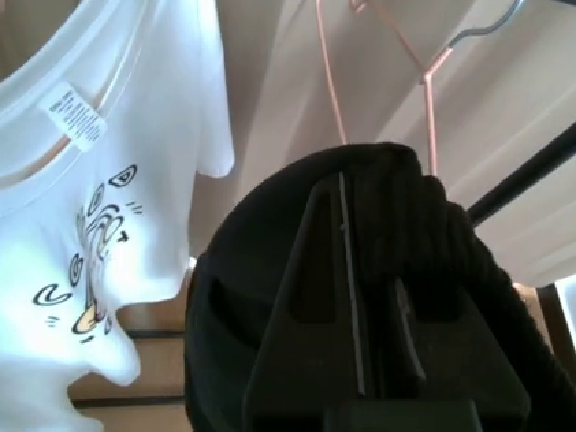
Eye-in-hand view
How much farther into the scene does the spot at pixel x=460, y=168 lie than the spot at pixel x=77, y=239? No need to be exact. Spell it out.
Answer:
forty-three centimetres
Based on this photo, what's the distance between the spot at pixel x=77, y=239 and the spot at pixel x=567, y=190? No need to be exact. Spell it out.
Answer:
ninety-eight centimetres
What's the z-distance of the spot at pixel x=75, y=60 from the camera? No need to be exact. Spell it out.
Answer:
thirty centimetres
